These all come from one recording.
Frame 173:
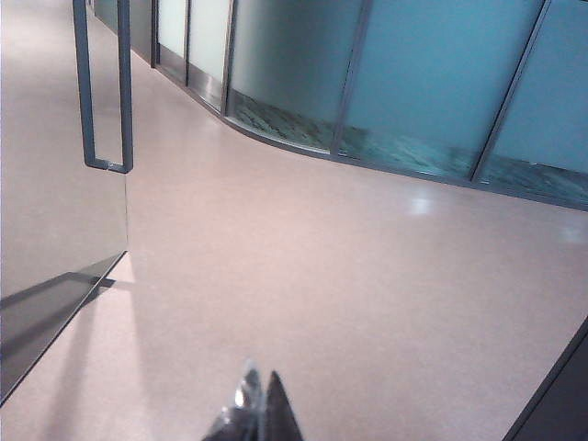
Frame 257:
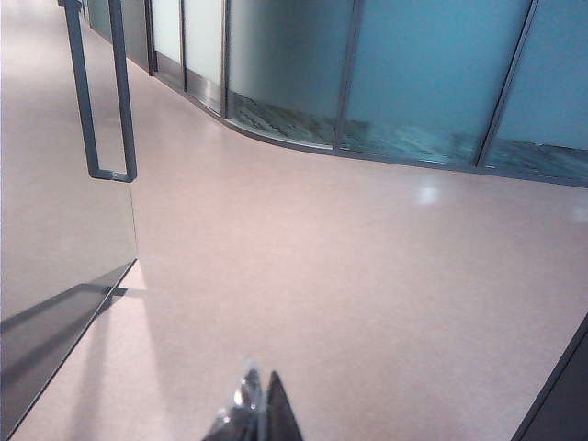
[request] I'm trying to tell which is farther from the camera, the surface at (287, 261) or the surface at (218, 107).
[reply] surface at (218, 107)
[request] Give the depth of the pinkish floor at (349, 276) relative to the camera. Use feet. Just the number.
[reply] 5.0
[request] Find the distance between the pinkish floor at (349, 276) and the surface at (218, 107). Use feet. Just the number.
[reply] 6.8
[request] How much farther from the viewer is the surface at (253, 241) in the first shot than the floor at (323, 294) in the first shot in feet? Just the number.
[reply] 0.8
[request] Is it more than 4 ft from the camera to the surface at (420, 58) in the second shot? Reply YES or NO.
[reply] YES
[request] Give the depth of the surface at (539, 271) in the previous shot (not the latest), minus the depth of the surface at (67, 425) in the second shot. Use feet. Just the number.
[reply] 3.3
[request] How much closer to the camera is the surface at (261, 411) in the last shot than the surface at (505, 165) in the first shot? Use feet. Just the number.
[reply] 8.7
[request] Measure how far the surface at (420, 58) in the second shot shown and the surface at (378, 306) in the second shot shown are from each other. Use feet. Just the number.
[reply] 5.7
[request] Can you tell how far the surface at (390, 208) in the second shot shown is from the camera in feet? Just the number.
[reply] 6.9
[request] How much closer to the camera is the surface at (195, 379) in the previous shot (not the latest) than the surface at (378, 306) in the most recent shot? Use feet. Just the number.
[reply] 1.2
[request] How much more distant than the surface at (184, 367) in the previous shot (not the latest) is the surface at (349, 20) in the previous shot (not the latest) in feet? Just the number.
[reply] 4.6
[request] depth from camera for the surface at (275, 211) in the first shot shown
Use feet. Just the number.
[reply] 6.4
